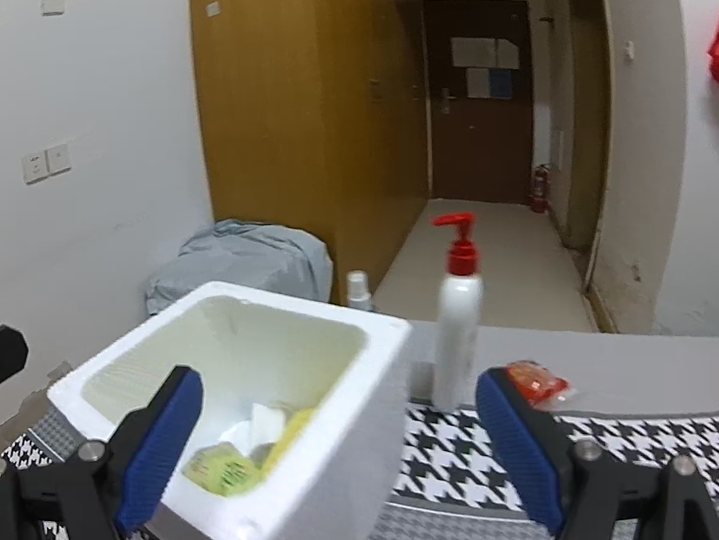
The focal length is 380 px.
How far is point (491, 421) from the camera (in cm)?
9.5
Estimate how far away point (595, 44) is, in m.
1.769
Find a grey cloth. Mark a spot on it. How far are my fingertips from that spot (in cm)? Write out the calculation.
Where the fingertips would meet: at (341, 371), depth: about 12.9 cm
Grey cloth: at (248, 254), depth: about 139.9 cm
Forward = object depth - fingertip depth = 139.9 - 12.9 = 127.0 cm
Right of the fingertips: about -33.4 cm
Down from the fingertips: about -8.1 cm
Distance = sqrt(forward^2 + right^2 + down^2) = sqrt(127.0^2 + (-33.4)^2 + (-8.1)^2) = 131.6 cm
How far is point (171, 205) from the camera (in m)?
1.414
